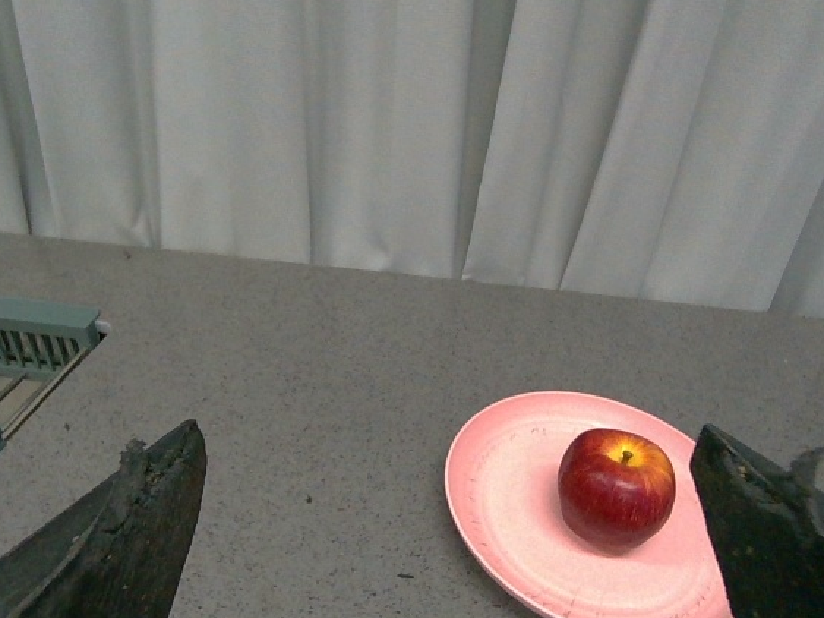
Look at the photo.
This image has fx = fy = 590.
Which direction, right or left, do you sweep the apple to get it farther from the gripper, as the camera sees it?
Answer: right
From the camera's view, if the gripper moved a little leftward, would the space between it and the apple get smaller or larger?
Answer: larger
